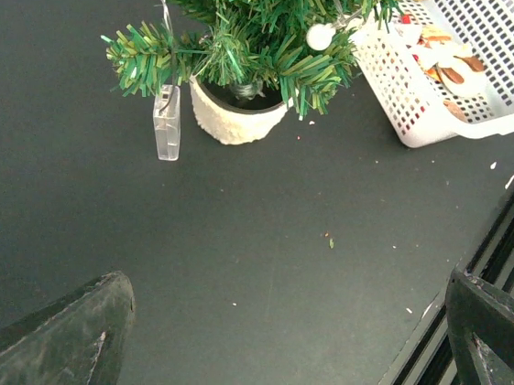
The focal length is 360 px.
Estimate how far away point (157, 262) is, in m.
0.302
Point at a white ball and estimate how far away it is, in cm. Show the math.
Position in the image: (320, 35)
Edges: (306, 37), (332, 37)
Size in the image = 332 - 306 = 26 px
Actual size ≈ 1.5 cm
Depth = focal length · actual size / size in the image = 360 · 1.5 / 26 = 20.8 cm
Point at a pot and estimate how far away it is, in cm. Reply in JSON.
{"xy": [232, 124], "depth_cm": 32.3}
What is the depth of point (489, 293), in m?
0.077
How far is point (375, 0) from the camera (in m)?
0.180
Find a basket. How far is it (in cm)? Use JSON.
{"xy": [478, 3], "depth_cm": 51.5}
